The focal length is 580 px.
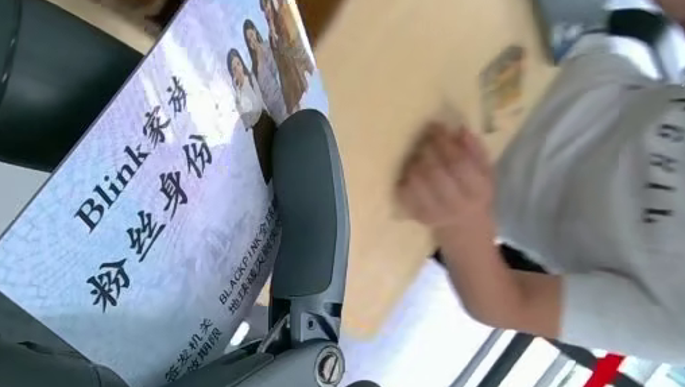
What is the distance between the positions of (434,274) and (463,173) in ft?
6.561

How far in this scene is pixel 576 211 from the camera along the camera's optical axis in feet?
3.018

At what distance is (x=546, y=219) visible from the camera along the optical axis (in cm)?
96.3

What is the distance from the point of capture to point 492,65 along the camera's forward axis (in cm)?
62.7

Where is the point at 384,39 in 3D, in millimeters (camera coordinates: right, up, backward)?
(33, 125, -497)

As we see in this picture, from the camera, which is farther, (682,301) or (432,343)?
(432,343)

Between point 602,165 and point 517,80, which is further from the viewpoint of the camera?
point 602,165

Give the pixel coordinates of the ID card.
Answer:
(159, 216)

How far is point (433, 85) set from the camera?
0.574 metres

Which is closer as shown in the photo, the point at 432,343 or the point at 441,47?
the point at 441,47

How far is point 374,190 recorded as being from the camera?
582 millimetres

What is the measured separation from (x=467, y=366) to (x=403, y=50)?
3152 mm

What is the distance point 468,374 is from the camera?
3.417 meters

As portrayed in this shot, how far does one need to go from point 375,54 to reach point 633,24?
0.830m

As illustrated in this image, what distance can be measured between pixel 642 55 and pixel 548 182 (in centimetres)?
37.9

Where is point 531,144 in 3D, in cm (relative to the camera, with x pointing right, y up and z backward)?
(29.7, 7.4, -96.3)

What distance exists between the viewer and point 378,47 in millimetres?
496

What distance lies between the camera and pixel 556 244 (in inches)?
38.02
